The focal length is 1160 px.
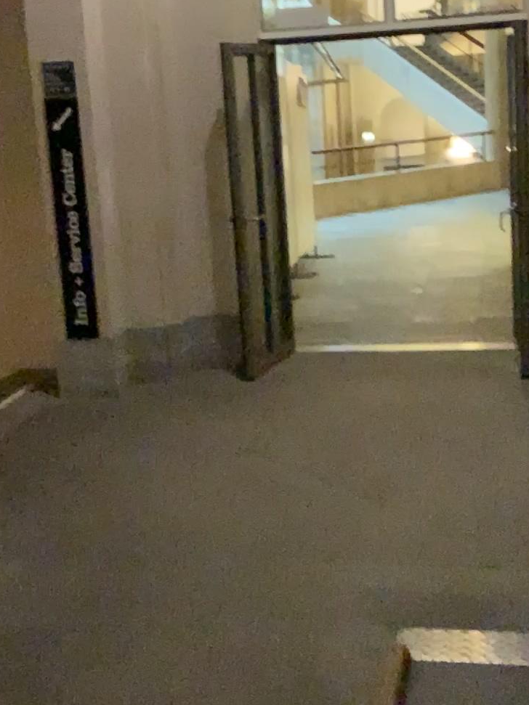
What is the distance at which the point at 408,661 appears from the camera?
341 cm

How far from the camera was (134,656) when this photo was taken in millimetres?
3969

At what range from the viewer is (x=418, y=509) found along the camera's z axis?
16.5 feet

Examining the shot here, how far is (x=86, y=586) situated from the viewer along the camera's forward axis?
454 cm

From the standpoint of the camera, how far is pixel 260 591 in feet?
14.4
